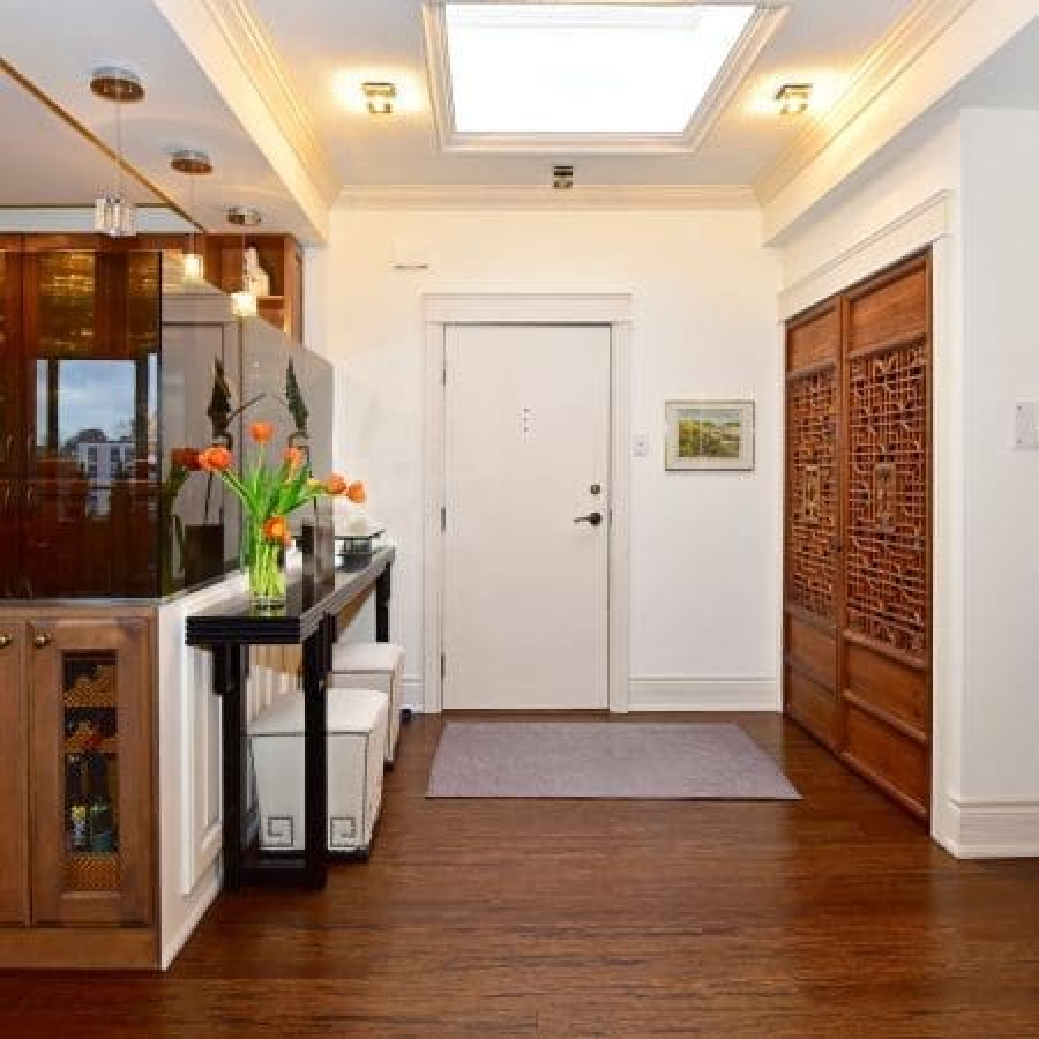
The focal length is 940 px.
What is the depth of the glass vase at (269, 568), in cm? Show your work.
Endpoints: (266, 538), (266, 607)
Actual size ~ 19.2 cm
Apparent size = 607 - 538 = 69 px
Depth = focal length * actual size / apparent size = 940 * 19.2 / 69 = 261.6 cm
